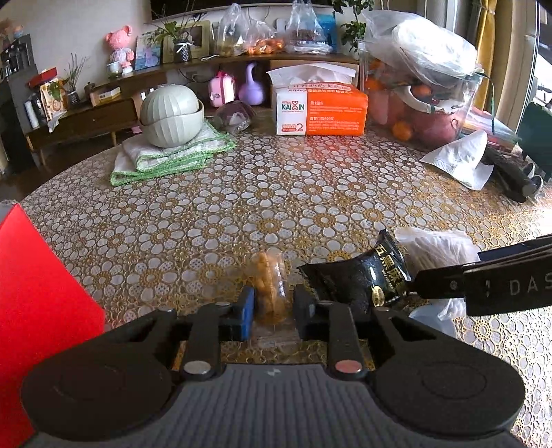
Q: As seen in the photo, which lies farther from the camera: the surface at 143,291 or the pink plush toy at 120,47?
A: The pink plush toy at 120,47 lies farther out.
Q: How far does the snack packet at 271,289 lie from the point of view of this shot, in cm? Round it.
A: Close to 15 centimeters.
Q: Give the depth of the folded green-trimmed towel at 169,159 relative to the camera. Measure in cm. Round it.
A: That's 30 centimeters.
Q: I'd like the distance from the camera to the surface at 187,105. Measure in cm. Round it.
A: It's about 29 centimeters away.
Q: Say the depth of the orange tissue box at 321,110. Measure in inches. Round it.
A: It's about 13 inches away.
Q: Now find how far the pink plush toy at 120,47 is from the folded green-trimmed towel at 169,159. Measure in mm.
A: Straight line: 1757 millimeters.
